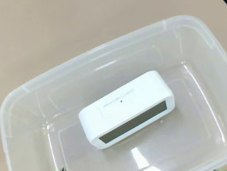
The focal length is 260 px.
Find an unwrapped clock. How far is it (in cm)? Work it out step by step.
Pixel: (126, 109)
Edge pixels: (85, 134), (168, 86)
Size in pixels = sqrt((168 - 85)^2 + (134 - 86)^2) = 96 px
Real size ≈ 13.2 cm
Depth = focal length * real size / size in pixels = 260 * 13.2 / 96 = 35.8 cm
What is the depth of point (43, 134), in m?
0.443
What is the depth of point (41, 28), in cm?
53.8
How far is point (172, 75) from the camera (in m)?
0.430
